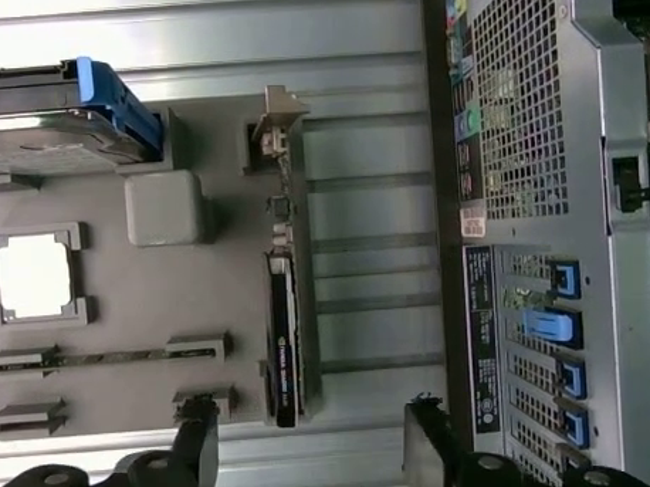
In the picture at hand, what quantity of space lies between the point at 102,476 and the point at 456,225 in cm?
28.4

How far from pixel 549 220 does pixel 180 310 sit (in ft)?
0.735

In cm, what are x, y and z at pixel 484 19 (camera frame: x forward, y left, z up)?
(30.4, -8.4, 11.9)

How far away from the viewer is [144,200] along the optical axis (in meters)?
0.215

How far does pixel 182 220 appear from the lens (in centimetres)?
21.6

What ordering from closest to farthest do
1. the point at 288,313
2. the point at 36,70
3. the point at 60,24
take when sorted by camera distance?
the point at 36,70
the point at 288,313
the point at 60,24

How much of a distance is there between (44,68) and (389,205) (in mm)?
228

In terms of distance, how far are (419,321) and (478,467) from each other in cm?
27.3

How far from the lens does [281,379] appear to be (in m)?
0.288

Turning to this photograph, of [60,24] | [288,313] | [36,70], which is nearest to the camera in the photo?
[36,70]

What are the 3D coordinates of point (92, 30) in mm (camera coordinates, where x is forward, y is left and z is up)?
(354, 152, 139)

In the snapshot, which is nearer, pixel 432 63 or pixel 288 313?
pixel 288 313

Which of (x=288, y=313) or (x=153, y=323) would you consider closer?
(x=288, y=313)

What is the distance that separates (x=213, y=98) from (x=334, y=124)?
0.080 m

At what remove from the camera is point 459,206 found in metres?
0.359

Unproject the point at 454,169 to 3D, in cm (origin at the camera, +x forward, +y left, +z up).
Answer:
(35.8, -8.1, 4.6)

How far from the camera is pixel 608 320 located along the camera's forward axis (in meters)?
0.213

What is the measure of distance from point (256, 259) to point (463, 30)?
0.607 ft

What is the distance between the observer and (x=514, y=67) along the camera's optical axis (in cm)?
27.4

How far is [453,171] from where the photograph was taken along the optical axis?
35.8cm

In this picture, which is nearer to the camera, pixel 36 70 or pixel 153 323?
pixel 36 70

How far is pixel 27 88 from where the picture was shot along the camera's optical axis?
20.1 cm

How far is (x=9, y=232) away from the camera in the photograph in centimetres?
33.1
